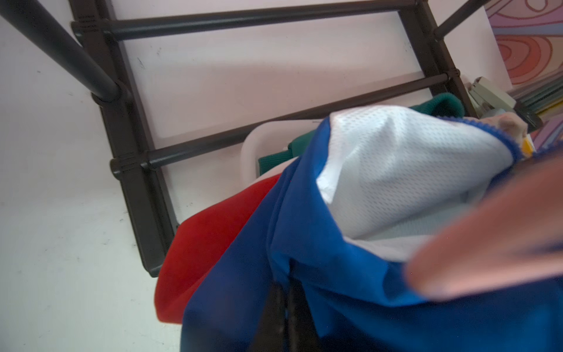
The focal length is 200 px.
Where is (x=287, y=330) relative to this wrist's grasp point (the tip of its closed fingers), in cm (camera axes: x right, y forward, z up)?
(0.2, -2.7, -0.1)

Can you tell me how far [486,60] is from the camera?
478mm

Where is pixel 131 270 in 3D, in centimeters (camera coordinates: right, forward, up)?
(-17.3, 22.5, -10.5)

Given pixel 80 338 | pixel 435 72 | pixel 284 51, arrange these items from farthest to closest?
pixel 435 72 → pixel 284 51 → pixel 80 338

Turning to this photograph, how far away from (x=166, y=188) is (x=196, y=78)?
14.9 centimetres

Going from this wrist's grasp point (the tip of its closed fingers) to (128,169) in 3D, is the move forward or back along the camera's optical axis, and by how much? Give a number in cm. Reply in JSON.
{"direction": "forward", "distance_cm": 11.4}

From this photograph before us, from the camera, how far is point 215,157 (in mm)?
268

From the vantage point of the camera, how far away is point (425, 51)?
400 mm

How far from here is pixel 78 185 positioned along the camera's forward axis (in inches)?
8.85

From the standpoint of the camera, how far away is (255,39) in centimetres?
31.5

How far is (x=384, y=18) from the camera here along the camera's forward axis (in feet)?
1.328

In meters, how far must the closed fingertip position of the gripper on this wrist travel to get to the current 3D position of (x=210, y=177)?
0.198

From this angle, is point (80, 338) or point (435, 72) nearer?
point (80, 338)

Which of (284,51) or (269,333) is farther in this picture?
(284,51)

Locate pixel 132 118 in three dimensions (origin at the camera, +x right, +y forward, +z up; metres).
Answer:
(-0.170, 0.224, 0.058)

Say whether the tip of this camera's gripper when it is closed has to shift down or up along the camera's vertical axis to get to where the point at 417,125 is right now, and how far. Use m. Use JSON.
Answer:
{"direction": "up", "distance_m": 0.070}

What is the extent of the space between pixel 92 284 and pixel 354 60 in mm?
484

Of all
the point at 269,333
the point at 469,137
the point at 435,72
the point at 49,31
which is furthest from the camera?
the point at 435,72

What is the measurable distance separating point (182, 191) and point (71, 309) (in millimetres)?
154

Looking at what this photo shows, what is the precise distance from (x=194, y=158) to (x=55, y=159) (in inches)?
5.75

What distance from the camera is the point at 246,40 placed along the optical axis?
30.9 centimetres

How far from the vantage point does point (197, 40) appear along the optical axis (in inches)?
11.36

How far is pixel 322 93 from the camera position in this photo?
33.3cm

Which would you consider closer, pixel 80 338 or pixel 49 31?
pixel 49 31

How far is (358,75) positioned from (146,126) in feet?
1.147

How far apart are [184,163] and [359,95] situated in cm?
30.9

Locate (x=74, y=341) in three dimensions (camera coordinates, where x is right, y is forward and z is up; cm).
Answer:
(-21.6, 20.4, -16.3)
